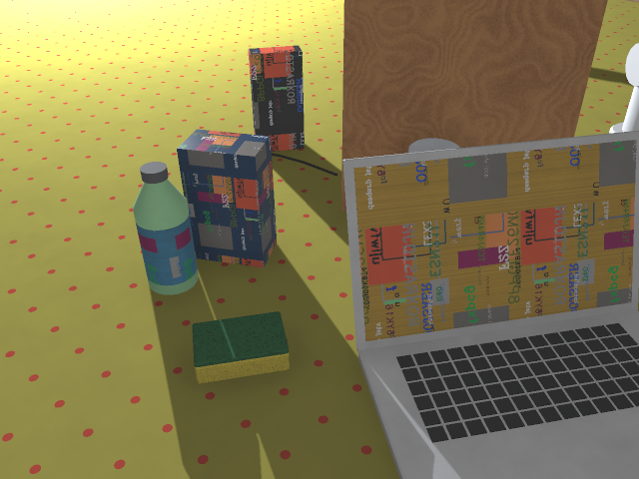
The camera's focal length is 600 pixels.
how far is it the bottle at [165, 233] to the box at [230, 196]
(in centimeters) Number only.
9.4
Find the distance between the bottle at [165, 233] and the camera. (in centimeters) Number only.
70.5
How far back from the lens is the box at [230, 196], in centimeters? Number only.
74.8
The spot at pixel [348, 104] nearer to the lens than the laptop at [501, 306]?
No.
